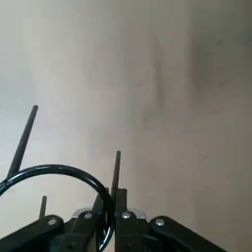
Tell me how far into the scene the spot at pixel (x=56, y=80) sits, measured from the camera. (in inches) 11.2 inches
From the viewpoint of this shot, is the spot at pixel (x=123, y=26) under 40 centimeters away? yes
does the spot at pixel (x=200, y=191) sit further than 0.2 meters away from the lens yes
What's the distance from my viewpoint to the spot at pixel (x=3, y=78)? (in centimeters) 28.1 centimeters
